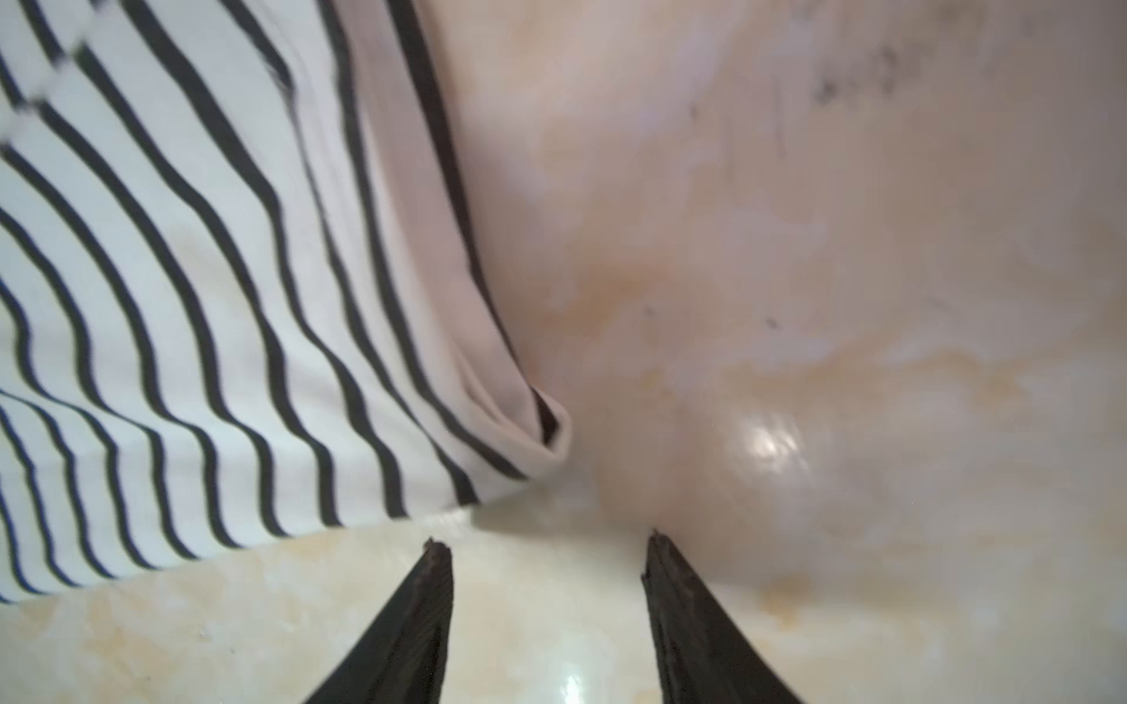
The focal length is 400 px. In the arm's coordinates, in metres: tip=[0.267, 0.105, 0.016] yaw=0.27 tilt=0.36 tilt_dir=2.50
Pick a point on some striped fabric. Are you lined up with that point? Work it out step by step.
Striped fabric: pixel (260, 372)
Where the gripper would land: (550, 539)
Offset right in the image ≈ -0.079 m
Offset up in the image ≈ 0.038 m
Image right, in the arm's axes = (cos(yaw), sin(yaw)) = (cos(0.27), sin(0.27)) = (0.964, 0.267)
Image up, in the arm's axes = (-sin(yaw), cos(yaw)) = (-0.267, 0.964)
Move = offset right × image right + offset up × image up = -0.079 × (0.964, 0.267) + 0.038 × (-0.267, 0.964) = (-0.086, 0.016) m
Target = tip + move = (0.267, 0.105) + (-0.086, 0.016) = (0.181, 0.121) m
Distance to move = √((-0.086)² + 0.016²) = 0.087 m
Lined up (within 0.02 m)? 0.087 ≥ 0.02, so no
